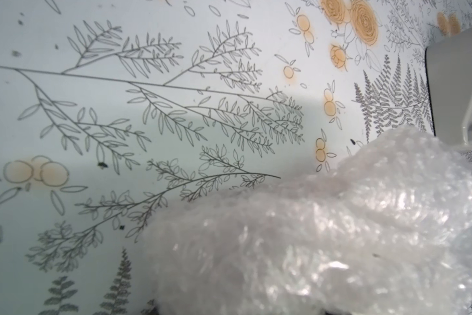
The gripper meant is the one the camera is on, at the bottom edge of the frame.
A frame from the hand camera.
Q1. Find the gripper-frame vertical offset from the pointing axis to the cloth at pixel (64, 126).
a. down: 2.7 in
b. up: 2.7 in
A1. b

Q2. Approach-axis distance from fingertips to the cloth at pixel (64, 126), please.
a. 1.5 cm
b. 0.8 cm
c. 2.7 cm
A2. c

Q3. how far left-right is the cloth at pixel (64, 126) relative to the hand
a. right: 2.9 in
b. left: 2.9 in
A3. b

